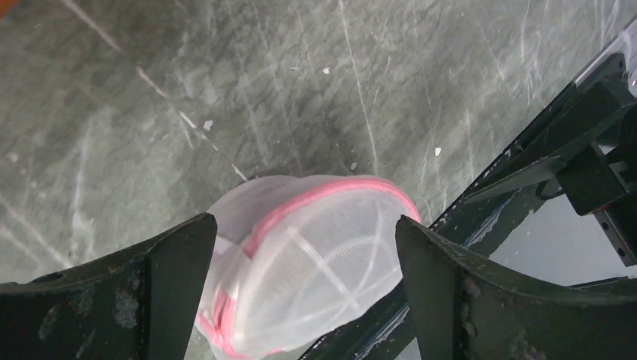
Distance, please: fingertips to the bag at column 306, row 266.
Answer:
Something like 45 millimetres.
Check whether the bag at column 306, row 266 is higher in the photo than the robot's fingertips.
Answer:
No.
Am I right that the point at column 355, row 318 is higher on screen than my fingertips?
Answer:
No.
